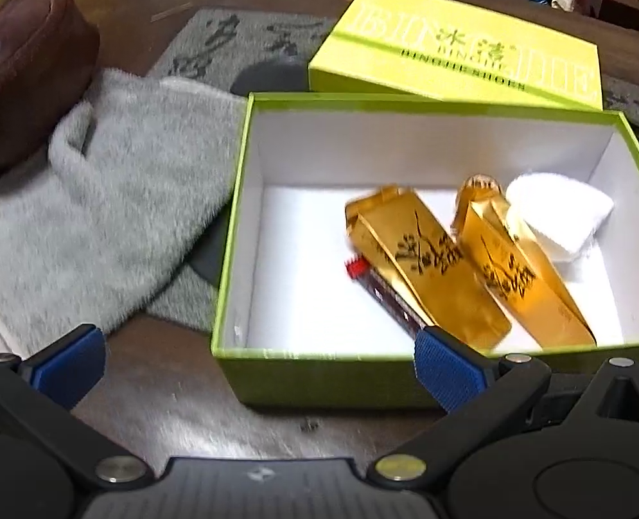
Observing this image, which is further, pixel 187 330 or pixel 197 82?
pixel 197 82

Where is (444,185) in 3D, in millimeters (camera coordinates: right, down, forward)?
(103, -59, 380)

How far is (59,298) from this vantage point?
1.053ft

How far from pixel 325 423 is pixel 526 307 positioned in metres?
0.151

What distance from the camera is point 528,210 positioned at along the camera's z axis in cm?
33.2

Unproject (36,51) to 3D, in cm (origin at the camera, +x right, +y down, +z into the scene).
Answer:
(-24.0, -17.6, 33.0)

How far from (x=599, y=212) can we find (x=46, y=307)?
1.406 feet

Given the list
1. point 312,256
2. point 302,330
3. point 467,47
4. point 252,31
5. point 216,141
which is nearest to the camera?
point 302,330

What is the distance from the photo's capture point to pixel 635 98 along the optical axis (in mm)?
449

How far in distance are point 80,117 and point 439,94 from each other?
1.098 feet

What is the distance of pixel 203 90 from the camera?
1.464 ft

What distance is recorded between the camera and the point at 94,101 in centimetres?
43.9

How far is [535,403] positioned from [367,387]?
0.549 feet

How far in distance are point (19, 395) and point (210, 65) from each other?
47.1 centimetres

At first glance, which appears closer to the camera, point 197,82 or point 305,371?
point 305,371

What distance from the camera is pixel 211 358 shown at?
31.1 centimetres

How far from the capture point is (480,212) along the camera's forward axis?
0.995 feet

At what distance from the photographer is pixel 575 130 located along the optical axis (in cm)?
32.1

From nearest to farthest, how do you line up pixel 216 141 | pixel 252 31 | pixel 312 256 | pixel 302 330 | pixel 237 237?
pixel 237 237 < pixel 302 330 < pixel 312 256 < pixel 216 141 < pixel 252 31

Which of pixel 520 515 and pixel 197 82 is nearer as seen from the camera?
pixel 520 515

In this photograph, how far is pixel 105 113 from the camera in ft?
1.418

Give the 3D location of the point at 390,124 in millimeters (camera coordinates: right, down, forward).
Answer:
(51, -93, 324)

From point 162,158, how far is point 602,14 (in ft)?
2.710
